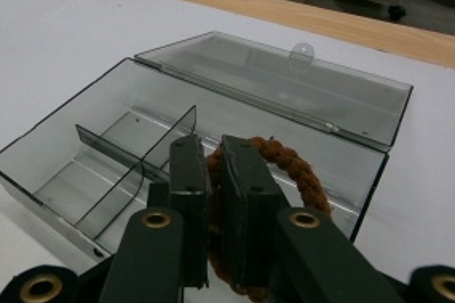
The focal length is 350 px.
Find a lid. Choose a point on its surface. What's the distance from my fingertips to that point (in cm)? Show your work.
Where the fingertips would meet: at (206, 168), depth ≈ 11.2 cm
Lid: at (345, 101), depth ≈ 26.6 cm
Ahead = object depth - fingertip depth = 26.6 - 11.2 = 15.4 cm
Right of the fingertips ≈ 11.9 cm
Down from the fingertips ≈ -4.0 cm
Distance = √(ahead² + right² + down²) = √(15.4² + 11.9² + (-4.0)²) = 19.9 cm
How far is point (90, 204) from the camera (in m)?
0.22
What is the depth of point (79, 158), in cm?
24.6
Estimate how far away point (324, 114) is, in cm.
25.8
